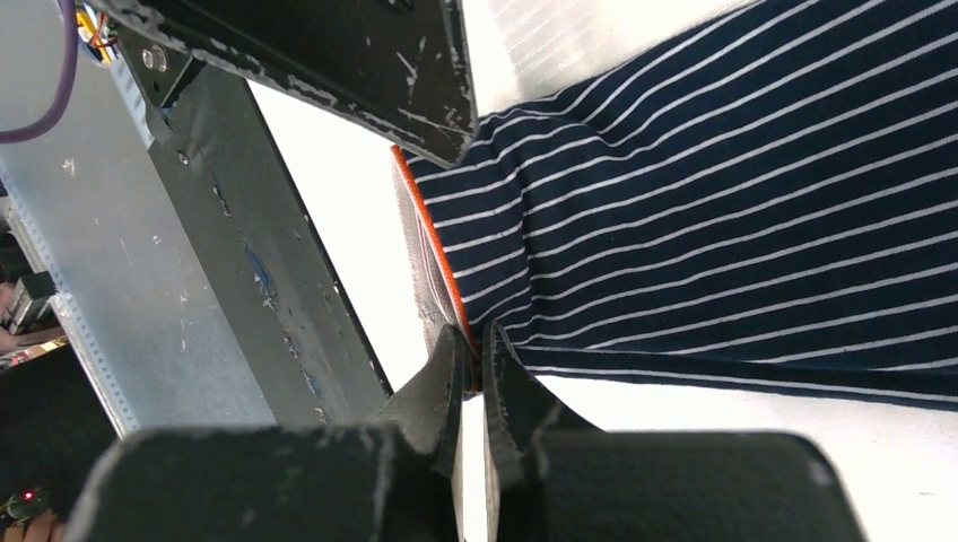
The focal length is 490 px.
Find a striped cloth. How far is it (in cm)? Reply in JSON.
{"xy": [693, 217], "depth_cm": 13.8}
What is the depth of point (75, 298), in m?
0.534
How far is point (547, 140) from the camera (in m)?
0.149
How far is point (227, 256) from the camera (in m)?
0.305
